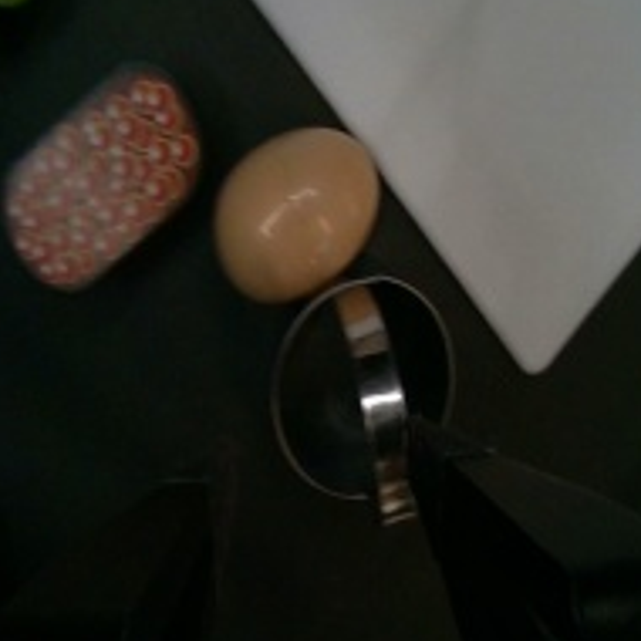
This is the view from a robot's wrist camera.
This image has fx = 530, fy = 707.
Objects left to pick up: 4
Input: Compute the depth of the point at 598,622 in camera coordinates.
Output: 69 millimeters
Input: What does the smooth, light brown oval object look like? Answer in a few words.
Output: A brown egg
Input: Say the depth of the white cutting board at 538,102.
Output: 203 millimeters
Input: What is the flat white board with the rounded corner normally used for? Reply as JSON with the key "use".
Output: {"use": "cutting food on"}
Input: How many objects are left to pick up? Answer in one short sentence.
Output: There are 4 objects left to pick up.
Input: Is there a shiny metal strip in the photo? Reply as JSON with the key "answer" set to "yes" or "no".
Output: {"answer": "yes"}
